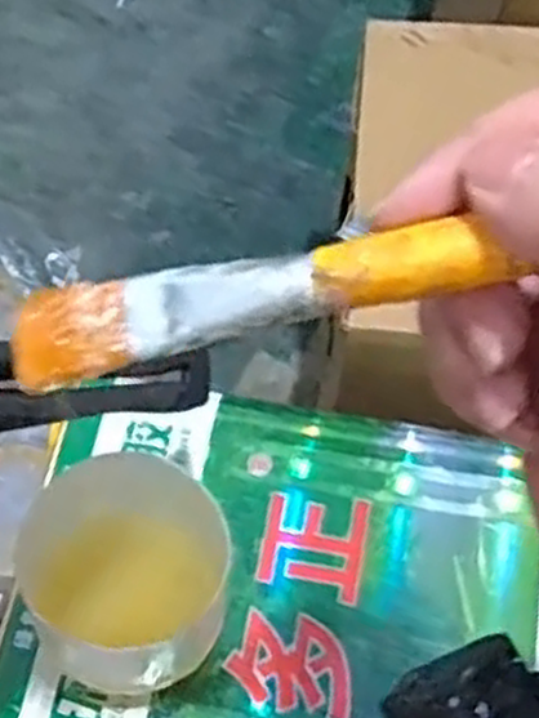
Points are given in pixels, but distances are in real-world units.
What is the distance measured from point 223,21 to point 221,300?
90.0 centimetres

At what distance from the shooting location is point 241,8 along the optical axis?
3.540 ft

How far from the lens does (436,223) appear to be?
219 millimetres

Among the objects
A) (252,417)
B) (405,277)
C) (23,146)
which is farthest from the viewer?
(23,146)

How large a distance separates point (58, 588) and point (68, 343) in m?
0.281

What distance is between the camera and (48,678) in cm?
47.1

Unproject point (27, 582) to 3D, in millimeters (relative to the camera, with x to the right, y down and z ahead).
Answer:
(-117, 107, 481)

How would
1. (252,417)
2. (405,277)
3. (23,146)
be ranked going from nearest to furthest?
(405,277)
(252,417)
(23,146)

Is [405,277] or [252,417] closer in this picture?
[405,277]

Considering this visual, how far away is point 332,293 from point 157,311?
0.128 ft

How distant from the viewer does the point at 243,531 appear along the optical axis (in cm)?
52.2

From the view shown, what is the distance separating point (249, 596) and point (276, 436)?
95 mm

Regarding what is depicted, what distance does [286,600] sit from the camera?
0.497 m

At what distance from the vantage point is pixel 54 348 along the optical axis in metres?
0.233

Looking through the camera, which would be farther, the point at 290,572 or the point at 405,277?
the point at 290,572

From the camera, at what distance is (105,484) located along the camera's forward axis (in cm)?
49.1

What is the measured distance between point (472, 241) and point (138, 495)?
0.310 meters

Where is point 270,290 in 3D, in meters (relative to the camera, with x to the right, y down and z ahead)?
(0.000, -0.014, 0.226)

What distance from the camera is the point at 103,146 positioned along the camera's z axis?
0.951m

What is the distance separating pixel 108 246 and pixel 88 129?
11.7cm

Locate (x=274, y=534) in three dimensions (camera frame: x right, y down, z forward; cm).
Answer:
(0.2, 8.8, 51.2)

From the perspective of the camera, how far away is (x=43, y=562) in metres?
0.484
